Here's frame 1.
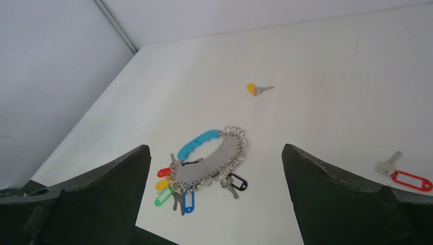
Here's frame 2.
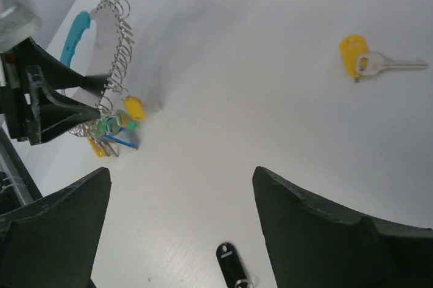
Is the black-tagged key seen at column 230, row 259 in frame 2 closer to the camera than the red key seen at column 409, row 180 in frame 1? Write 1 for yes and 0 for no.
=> 1
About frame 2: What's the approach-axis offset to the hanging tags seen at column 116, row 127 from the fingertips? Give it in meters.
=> 0.166 meters
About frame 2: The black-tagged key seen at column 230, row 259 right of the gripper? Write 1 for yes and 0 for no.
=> 1
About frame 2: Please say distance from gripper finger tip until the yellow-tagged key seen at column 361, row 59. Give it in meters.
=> 0.222 meters
